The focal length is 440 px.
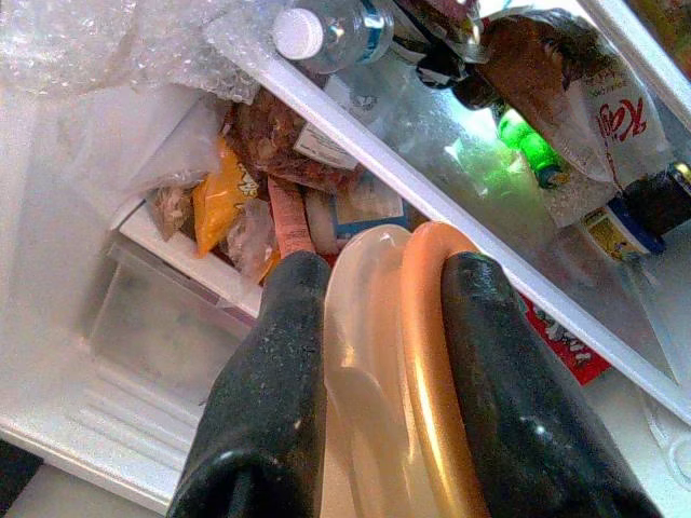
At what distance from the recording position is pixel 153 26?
20.7 cm

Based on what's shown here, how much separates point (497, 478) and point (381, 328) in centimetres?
3.0

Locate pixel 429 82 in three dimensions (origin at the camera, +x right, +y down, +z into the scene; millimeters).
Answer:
(89, -200, 498)

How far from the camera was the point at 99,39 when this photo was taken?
7.40 inches

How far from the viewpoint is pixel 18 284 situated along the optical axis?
1.038 feet

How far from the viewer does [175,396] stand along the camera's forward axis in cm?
59.7

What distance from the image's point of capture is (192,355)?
536 mm

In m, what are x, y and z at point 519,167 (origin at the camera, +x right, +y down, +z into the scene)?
(0.215, -0.115, 0.556)

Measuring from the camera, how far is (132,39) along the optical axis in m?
0.201

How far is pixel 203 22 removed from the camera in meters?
0.232

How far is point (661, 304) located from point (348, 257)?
59.1 centimetres

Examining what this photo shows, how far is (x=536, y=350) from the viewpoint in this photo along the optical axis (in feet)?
0.217

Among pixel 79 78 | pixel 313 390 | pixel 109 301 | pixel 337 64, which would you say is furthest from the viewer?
pixel 109 301

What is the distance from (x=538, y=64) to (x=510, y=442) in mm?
478

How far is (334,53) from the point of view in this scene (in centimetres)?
30.7

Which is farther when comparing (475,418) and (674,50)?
(674,50)

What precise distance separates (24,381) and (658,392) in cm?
65.6

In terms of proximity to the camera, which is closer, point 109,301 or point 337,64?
point 337,64

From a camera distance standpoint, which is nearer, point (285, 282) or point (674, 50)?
point (285, 282)

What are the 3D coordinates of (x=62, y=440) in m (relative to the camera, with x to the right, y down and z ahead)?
(-0.338, 0.214, 0.504)

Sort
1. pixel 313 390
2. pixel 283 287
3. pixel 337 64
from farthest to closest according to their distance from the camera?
pixel 337 64
pixel 283 287
pixel 313 390

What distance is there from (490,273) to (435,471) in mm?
39

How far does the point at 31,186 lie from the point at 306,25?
187mm
